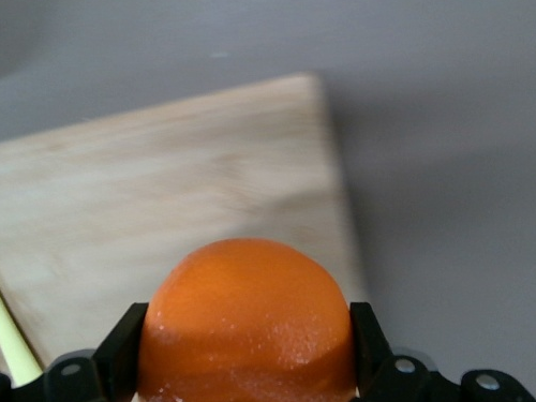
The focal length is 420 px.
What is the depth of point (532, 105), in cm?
22.4
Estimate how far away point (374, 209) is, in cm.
24.6
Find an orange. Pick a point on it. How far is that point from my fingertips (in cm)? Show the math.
Where the fingertips would meet: at (250, 318), depth ≈ 16.4 cm
Orange: at (248, 327), depth ≈ 12.1 cm
Ahead = object depth - fingertip depth = 12.1 - 16.4 = -4.3 cm
Right of the fingertips ≈ 0.2 cm
Down from the fingertips ≈ -1.4 cm
Total distance = √(ahead² + right² + down²) = √((-4.3)² + 0.2² + (-1.4)²) = 4.5 cm
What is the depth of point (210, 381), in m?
0.117
